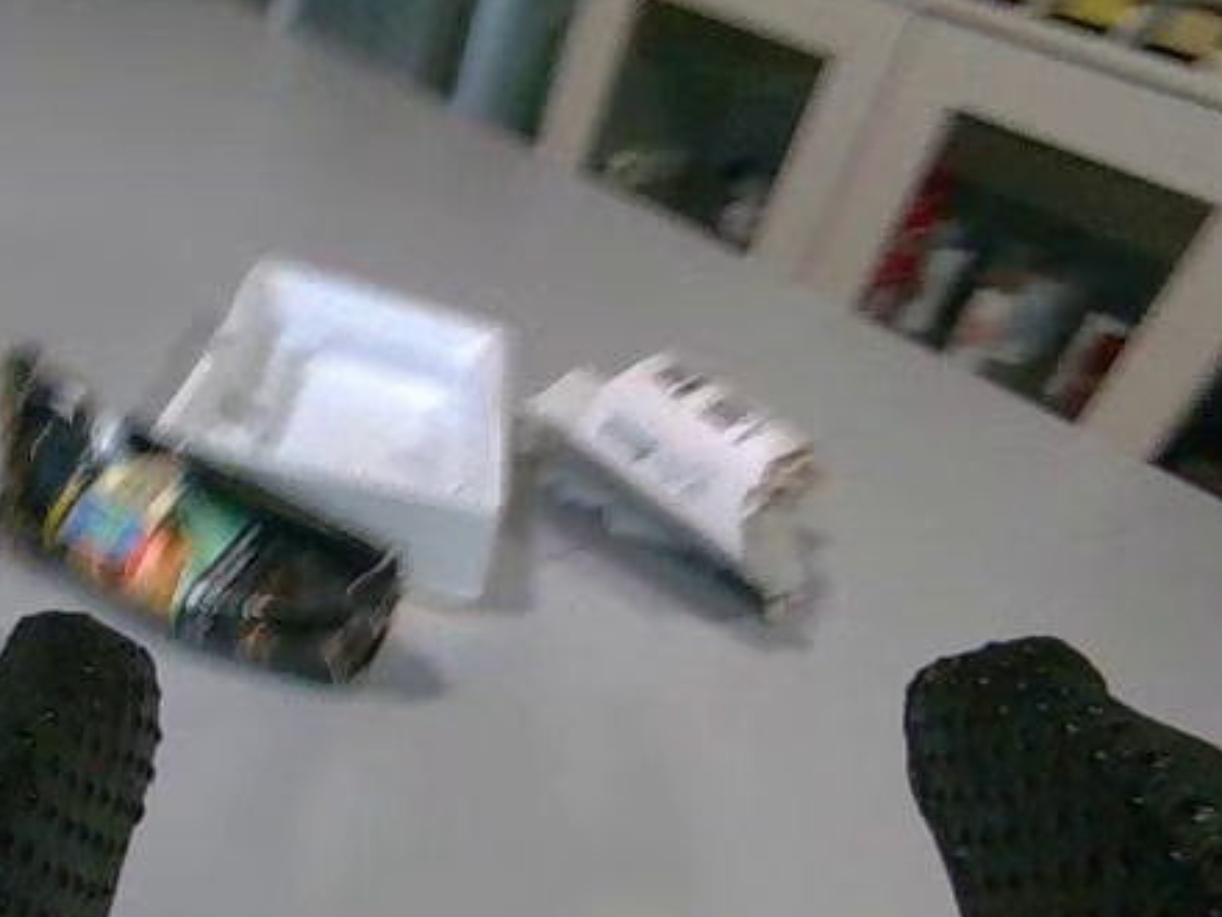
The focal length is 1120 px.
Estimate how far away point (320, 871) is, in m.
0.235
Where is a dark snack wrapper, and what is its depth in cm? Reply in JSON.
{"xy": [256, 582], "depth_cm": 27.6}
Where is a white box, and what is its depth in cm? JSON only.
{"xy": [356, 398], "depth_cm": 41.9}
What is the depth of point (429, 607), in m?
0.326
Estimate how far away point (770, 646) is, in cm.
36.1
